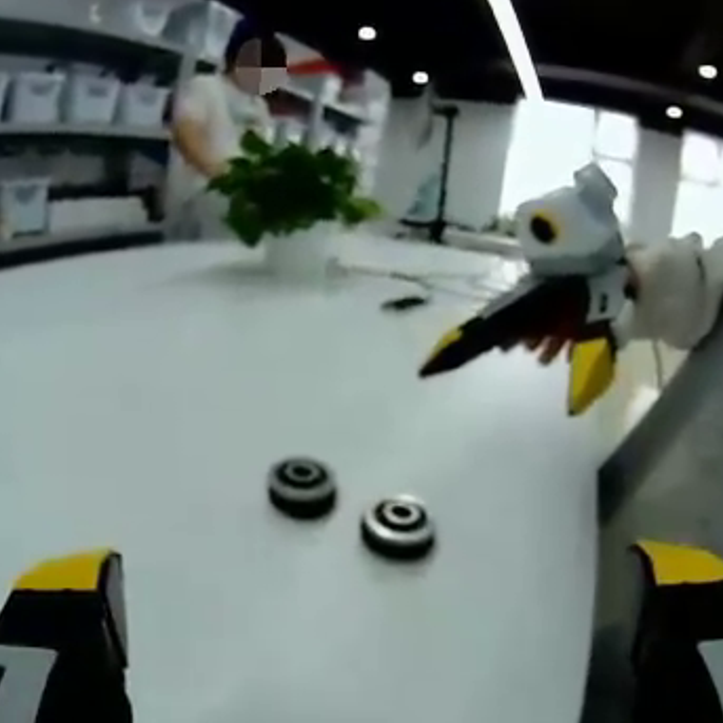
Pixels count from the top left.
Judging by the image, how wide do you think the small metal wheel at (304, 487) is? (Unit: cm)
4.1 cm.
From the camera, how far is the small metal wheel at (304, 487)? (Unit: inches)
10.1 in.
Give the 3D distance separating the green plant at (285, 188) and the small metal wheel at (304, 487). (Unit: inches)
27.5 in.
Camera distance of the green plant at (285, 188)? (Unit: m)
0.821 m.
